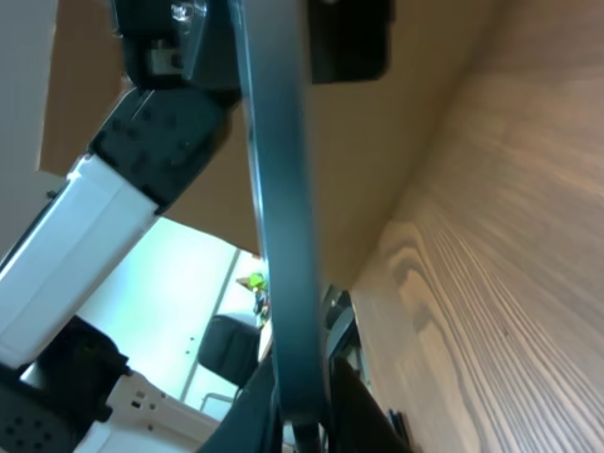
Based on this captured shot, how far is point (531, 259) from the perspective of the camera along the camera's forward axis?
414 mm

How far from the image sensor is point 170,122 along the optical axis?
0.733ft

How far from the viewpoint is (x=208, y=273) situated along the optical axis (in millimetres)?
2702

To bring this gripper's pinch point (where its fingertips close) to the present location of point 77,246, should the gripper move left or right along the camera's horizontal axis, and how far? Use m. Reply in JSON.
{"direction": "left", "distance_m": 0.143}

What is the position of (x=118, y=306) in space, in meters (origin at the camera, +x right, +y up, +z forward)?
(-1.232, -0.538, 2.760)

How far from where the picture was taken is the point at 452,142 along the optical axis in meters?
0.68

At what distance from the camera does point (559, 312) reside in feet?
1.18

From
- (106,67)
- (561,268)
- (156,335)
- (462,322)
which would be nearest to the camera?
(561,268)

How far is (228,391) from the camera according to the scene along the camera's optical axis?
3025mm

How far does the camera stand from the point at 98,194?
0.801 feet

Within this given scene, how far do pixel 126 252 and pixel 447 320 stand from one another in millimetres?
409

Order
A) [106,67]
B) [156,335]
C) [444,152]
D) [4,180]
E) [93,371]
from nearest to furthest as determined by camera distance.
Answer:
[93,371]
[444,152]
[106,67]
[4,180]
[156,335]

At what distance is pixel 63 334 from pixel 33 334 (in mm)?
57

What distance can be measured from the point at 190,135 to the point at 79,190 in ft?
0.26

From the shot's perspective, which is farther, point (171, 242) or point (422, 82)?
point (171, 242)

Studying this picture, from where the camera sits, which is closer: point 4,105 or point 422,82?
point 422,82

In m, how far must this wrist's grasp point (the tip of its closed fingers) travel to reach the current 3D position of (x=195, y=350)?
3.04

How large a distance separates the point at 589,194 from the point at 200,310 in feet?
8.79

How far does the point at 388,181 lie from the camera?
2.675 feet

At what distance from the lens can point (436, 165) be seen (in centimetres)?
71.5

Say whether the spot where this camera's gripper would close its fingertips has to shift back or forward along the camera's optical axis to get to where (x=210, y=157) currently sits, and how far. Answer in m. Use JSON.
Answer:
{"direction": "forward", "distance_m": 0.144}

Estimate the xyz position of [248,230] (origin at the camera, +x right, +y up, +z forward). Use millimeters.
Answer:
(-109, -9, 841)

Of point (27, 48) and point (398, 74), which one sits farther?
point (27, 48)

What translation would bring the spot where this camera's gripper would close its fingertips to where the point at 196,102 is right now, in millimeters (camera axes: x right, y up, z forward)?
(-57, 101, 124)

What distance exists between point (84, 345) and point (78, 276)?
112 millimetres

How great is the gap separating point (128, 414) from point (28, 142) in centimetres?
234.1

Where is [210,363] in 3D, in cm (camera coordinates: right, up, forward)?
(-60.0, -90.1, 269.9)
